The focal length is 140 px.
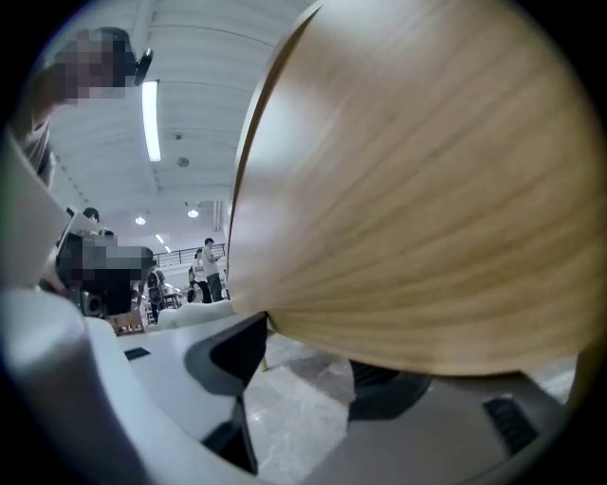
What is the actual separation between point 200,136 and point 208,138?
0.134 m

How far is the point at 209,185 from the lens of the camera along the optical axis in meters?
2.756

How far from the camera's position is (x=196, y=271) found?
266.7 centimetres

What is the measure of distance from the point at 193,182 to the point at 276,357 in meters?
3.494

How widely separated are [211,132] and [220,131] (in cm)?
14.3

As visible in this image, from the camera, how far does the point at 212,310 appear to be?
2.799 ft

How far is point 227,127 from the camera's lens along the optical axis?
180.1cm

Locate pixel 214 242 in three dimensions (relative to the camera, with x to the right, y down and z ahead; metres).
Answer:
(-5.212, -0.102, 7.415)

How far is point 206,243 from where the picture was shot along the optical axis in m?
2.771

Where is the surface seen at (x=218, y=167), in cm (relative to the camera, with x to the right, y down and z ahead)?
(-178.0, -156.5, 246.0)

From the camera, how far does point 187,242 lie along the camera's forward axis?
20.978 feet

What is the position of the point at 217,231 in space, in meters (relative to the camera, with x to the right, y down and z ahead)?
(-5.165, -0.715, 7.619)

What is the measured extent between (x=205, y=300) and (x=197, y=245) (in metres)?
5.751

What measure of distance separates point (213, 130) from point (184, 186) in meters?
1.463

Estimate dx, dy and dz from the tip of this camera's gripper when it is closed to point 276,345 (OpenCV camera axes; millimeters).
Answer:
(-185, 608, 705)

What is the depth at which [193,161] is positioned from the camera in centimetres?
205.5

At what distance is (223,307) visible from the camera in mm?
907

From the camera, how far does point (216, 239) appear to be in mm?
7499

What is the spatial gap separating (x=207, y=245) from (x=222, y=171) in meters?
1.616
